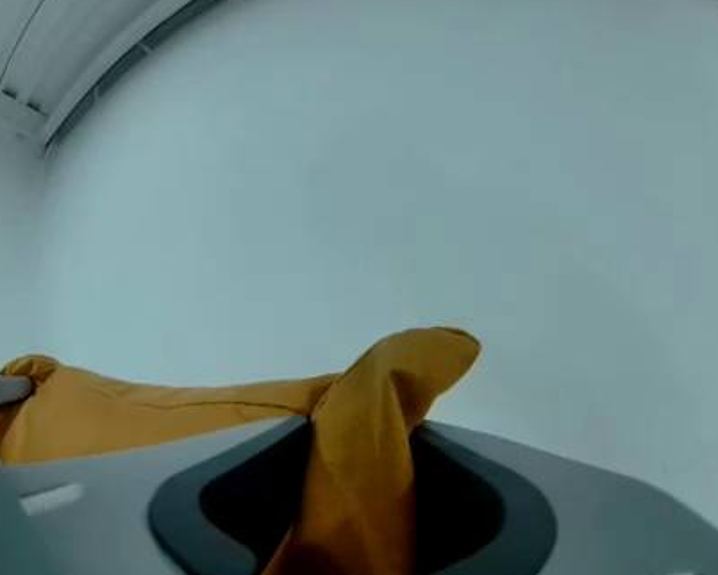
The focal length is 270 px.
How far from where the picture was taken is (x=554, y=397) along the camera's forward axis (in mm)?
287

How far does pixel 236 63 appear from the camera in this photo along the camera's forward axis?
25.80 inches

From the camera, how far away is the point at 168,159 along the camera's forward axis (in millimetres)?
642

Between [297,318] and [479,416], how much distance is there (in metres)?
0.300

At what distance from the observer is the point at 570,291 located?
30.6 centimetres

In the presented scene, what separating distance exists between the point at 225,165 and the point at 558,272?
66.7 cm

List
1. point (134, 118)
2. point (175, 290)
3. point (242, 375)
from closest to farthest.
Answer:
point (242, 375)
point (175, 290)
point (134, 118)

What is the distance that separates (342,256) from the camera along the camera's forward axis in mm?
415

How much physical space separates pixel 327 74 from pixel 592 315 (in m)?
0.678

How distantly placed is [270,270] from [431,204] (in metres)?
0.284

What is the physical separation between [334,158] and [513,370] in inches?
17.42

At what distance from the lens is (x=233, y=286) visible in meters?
0.471

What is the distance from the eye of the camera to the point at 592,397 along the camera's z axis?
270 millimetres

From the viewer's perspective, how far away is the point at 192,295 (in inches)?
19.74

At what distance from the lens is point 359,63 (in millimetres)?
497

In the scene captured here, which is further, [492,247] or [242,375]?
[242,375]

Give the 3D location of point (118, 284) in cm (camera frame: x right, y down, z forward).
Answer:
(-66.9, -1.3, 60.6)

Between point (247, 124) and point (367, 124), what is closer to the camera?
point (367, 124)

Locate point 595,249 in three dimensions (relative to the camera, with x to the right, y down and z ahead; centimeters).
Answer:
(32.9, -5.6, 30.4)

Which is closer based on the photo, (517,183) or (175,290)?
(517,183)

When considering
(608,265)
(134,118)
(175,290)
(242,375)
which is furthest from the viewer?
(134,118)

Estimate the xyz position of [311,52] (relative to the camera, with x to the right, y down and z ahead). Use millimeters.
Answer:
(-118, -594, 555)

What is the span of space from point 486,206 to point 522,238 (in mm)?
69
